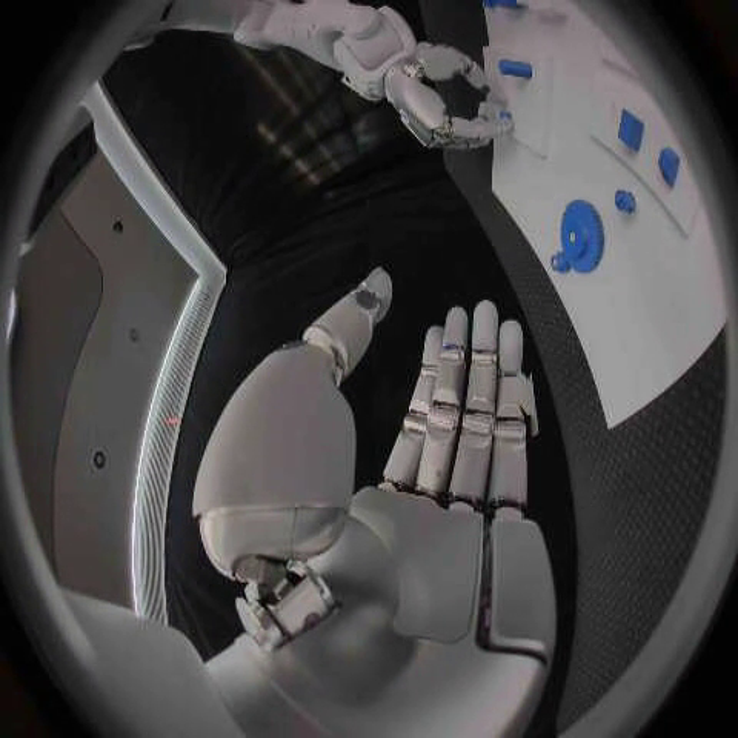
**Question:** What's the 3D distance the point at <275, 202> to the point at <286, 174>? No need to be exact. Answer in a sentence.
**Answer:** My estimate is 0.20 metres.

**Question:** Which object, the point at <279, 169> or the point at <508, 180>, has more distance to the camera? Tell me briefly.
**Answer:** The point at <279, 169>, I'd say.

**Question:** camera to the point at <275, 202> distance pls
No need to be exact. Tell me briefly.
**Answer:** 1.18 metres.

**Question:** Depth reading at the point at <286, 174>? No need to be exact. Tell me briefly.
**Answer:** Looks like 1.04 metres.

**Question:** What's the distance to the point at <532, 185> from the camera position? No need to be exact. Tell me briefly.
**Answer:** About 0.19 metres from the camera.

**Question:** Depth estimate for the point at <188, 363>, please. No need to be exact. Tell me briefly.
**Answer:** 1.10 metres.

